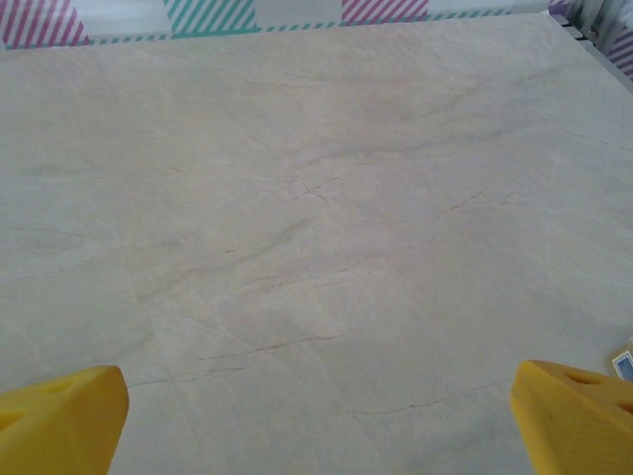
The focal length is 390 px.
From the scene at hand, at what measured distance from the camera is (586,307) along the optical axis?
17.3 centimetres

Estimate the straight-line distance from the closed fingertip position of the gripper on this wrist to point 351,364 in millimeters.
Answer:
73

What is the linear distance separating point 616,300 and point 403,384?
0.108m

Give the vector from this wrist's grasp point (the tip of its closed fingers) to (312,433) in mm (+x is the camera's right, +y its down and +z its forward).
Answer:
(-1, 39, 53)

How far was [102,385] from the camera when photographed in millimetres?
85

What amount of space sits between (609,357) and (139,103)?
1.085 ft

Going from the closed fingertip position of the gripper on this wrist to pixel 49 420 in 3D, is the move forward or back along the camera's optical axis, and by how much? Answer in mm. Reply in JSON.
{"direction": "back", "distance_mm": 24}

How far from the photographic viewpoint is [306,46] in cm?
34.7

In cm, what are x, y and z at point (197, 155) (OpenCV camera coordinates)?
(-7.5, -5.5, 25.5)

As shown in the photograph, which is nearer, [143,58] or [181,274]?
[181,274]

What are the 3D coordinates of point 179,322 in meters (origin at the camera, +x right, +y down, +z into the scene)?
(-0.061, 0.038, 0.179)

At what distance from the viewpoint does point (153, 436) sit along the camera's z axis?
14.8 cm

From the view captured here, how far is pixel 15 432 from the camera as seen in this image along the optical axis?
63 mm

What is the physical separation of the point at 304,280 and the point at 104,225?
0.121 m

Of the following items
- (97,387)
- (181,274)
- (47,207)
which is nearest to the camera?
(97,387)

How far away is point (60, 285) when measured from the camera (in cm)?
19.5

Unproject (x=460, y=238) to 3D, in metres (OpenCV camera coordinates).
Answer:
(0.077, 0.000, 0.201)

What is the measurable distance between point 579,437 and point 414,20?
0.428 meters

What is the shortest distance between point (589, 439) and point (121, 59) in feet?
1.344

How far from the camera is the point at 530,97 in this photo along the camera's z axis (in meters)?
0.280

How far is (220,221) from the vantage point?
21.7 centimetres

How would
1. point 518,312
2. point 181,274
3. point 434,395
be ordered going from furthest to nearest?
point 181,274, point 518,312, point 434,395

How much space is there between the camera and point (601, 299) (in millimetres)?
176

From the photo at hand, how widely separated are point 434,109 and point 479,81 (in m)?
0.054

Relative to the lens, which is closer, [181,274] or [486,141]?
[181,274]

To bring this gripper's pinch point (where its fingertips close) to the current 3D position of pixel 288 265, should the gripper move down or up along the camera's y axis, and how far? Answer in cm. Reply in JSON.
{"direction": "up", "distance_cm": 2.2}

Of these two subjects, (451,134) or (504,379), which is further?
(451,134)
